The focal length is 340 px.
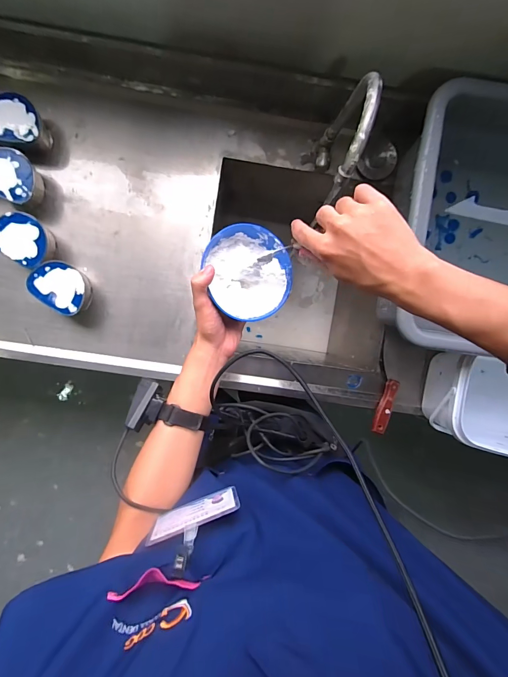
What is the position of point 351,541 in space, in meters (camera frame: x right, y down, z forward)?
(0.089, 0.188, 0.314)

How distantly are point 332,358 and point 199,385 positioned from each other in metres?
0.773

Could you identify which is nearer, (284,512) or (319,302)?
(284,512)

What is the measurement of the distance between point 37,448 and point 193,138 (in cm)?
152.0

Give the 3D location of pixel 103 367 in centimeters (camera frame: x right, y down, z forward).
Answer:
(-33.0, 6.3, 73.3)

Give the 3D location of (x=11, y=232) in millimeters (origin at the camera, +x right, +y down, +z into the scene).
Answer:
(-458, -201, 629)

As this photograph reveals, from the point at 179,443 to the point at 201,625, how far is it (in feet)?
0.703

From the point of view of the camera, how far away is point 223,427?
54.3cm

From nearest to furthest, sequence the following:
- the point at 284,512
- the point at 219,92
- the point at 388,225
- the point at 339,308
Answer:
the point at 388,225 → the point at 284,512 → the point at 219,92 → the point at 339,308

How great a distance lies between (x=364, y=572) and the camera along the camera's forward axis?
27.1cm

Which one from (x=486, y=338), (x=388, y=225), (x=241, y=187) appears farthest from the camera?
(x=241, y=187)

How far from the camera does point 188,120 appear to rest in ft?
2.351

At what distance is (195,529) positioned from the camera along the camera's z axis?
1.134ft

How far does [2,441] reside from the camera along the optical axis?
1.494 meters

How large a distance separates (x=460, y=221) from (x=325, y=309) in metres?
0.540

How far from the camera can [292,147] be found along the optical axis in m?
0.721

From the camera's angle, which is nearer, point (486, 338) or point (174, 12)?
point (486, 338)

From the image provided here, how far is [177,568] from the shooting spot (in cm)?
30.9

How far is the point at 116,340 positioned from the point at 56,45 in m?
0.577

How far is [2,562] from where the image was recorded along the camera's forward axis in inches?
60.74

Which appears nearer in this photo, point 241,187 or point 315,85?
point 315,85

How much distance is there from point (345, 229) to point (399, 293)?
3.18 inches

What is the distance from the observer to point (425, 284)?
0.311 meters
